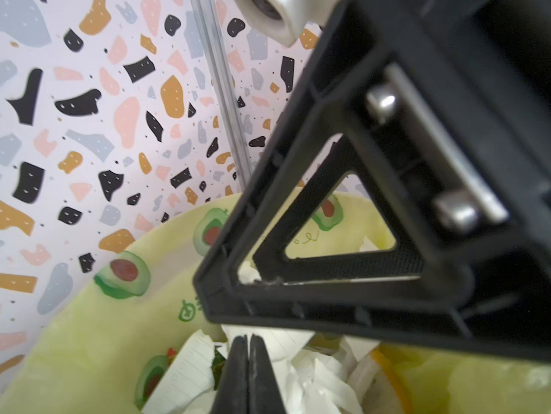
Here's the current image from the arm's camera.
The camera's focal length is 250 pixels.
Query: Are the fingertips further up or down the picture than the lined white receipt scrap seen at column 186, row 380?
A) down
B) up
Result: B)
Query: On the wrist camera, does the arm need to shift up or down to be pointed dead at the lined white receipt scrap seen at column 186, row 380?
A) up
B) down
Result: B)
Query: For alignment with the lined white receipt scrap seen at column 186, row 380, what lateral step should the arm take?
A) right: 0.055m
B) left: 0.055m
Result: B)
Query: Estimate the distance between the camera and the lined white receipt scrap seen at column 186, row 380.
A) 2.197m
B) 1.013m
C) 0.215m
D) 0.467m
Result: C)
